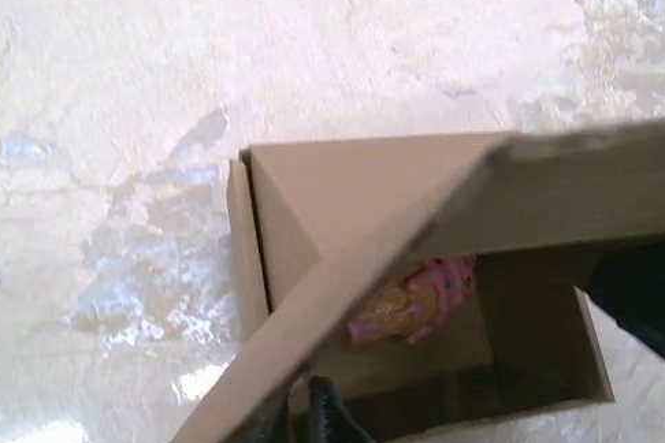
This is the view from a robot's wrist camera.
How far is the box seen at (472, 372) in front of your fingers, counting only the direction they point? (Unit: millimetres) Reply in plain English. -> Looking down the gripper's axis, the fingertips are behind the box seen at (472, 372) by 50 mm.
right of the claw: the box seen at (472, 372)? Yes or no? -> yes
